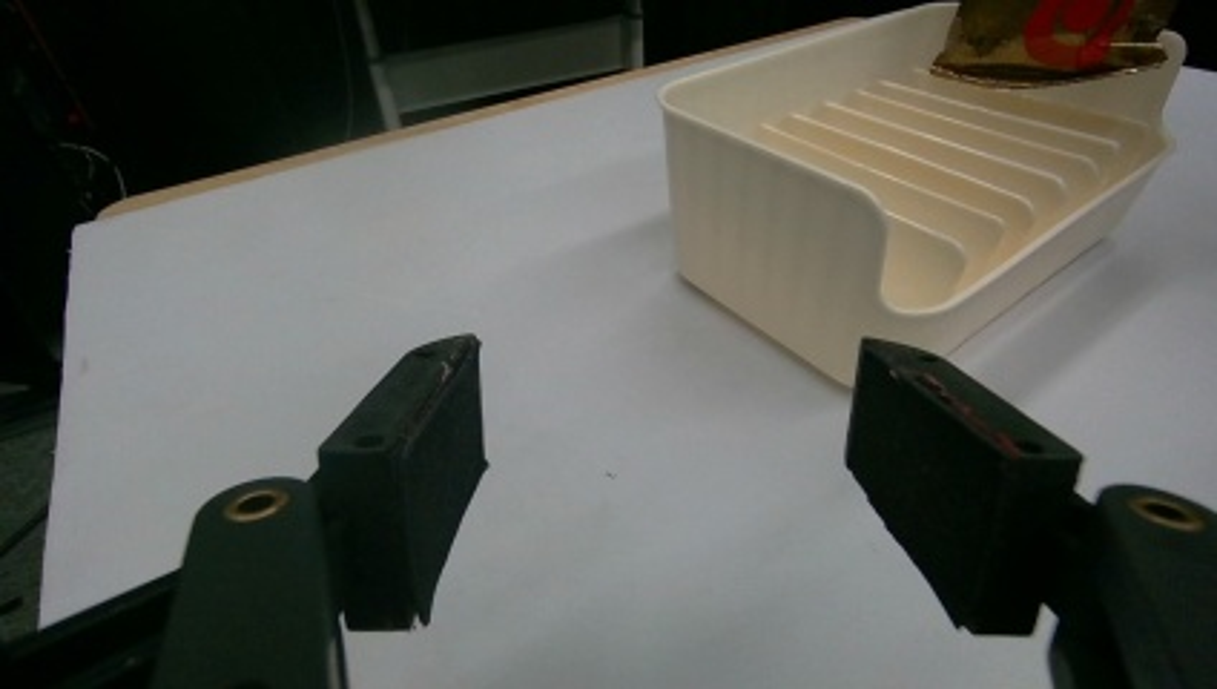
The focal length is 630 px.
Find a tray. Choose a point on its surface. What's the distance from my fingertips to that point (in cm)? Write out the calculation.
Where the fingertips would meet: at (661, 386), depth ≈ 11.4 cm
Tray: at (776, 216), depth ≈ 23.4 cm
Ahead = object depth - fingertip depth = 23.4 - 11.4 = 12.0 cm
Right of the fingertips ≈ 5.3 cm
Down from the fingertips ≈ -5.6 cm
Distance = sqrt(ahead^2 + right^2 + down^2) = sqrt(12.0^2 + 5.3^2 + (-5.6)^2) = 14.3 cm
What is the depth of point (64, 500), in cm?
23.3
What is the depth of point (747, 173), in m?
0.235
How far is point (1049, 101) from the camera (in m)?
0.320
